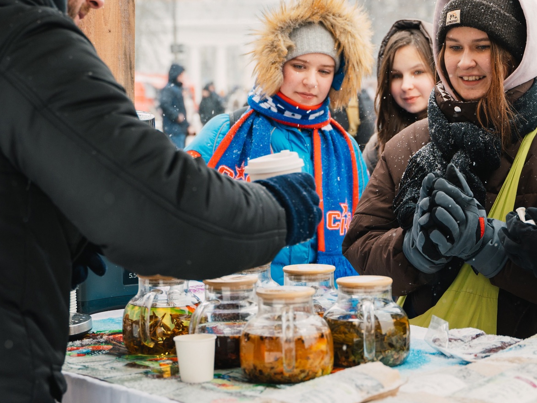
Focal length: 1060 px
> The blue and orange scarf at <324, 163> vs the black knit scarf at <462, 145>: is the first one farther from the camera?
Yes.
> Would you say the gray glove at <465, 226> lies more than 5 m from where the camera is?
No.
> What's the camera depth reading for the spot at <509, 80>? (in meters)
2.29 m.
> please estimate depth for the spot at <160, 323>
(in meters)
1.75 m.
> Please determine how far apart the black knit scarf at <462, 145> and the spot at <41, 326> are. (in meters)
1.11 m.
> quick q: the spot at <29, 389> under 0.7 m from the cam?
No.
> Are the camera and the spot at <41, 326> separated by more than 0.8 m?
Yes.
> Can you estimate how far the spot at <29, 389> is from the gray glove at <465, 226>? (in meters)
0.89 m.
